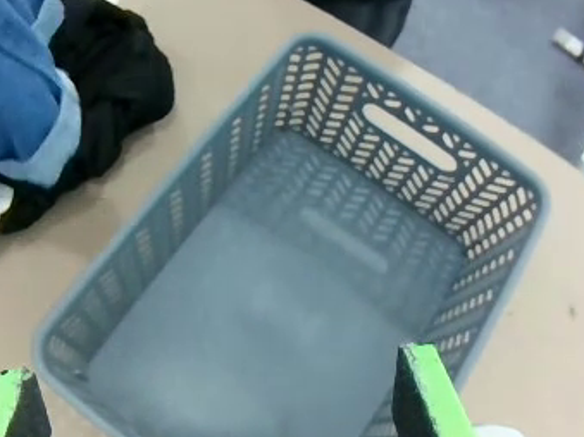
- the surface at column 548, row 114 z-depth: 175.8 cm
- the surface at column 571, row 9 depth (from camera): 196.0 cm
- depth to the surface at column 443, row 401: 11.5 cm
- the surface at column 283, row 284 depth: 49.4 cm
- sensor-to-surface at column 510, row 365 distance: 50.6 cm
- the surface at column 333, row 315-the surface at column 464, row 374 closer to camera: the surface at column 464, row 374
- distance from the surface at column 464, row 374 to the surface at column 443, row 401: 27.1 cm
